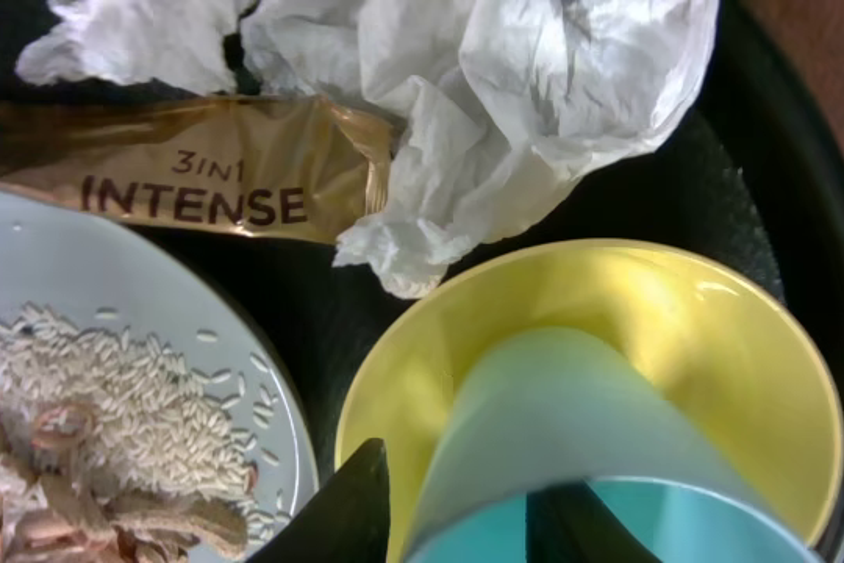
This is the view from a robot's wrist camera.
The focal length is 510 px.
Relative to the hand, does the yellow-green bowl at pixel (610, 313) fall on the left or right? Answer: right
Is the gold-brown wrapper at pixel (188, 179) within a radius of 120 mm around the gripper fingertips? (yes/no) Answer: yes
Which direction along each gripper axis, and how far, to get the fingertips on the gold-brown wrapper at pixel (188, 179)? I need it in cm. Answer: left: 6.4 cm, then up: 4.2 cm, then forward: 5.0 cm
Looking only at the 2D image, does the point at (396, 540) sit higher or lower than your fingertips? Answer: lower
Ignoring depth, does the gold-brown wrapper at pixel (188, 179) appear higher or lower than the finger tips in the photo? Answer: higher
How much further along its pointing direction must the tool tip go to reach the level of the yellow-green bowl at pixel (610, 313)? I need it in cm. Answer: 5.6 cm
